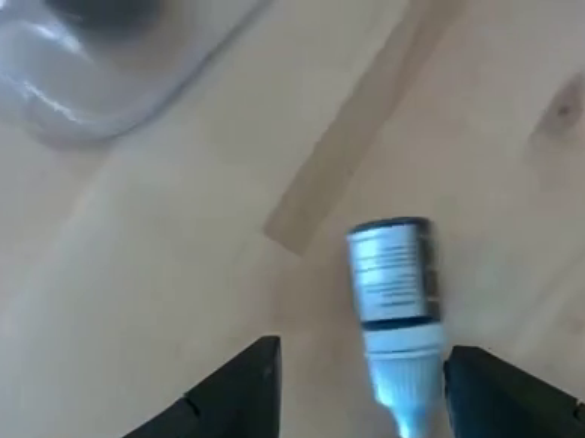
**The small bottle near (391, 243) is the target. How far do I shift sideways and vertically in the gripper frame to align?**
right 0.5 centimeters, up 2.5 centimeters

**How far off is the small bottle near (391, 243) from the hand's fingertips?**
approximately 2.7 centimeters

